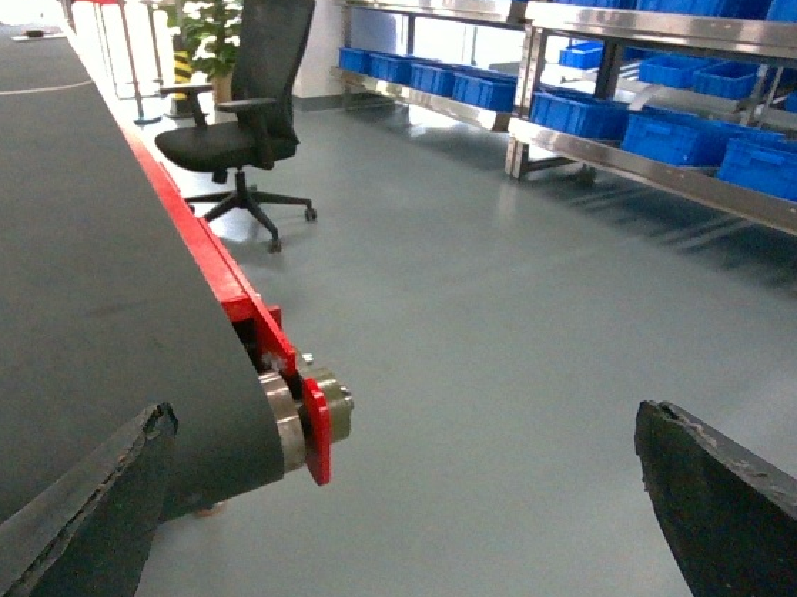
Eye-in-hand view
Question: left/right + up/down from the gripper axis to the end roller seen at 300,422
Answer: Left 2.1 inches and down 9.5 inches

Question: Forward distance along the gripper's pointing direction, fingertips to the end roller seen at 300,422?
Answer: 10.5 inches

